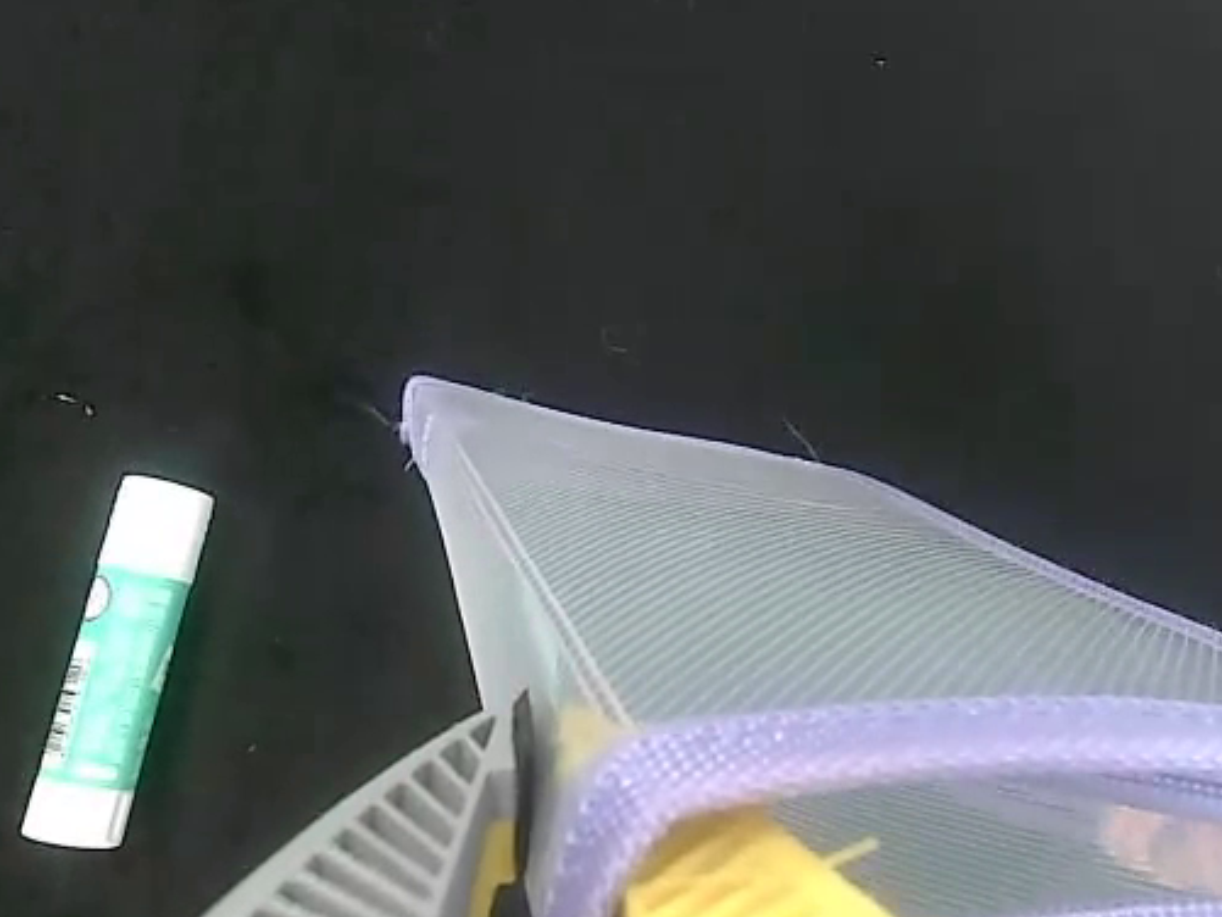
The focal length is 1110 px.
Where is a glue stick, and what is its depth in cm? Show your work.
Pixel: (81, 801)
Endpoints: (68, 844), (168, 484)
Size in pixels = √((168 − 68)² + (844 − 484)²) = 374 px
Actual size ≈ 8.2 cm
Depth = focal length × actual size / size in pixels = 1110 × 8.2 / 374 = 24.3 cm
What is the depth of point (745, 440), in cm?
30.3
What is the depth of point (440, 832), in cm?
10.8
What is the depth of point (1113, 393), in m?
0.331
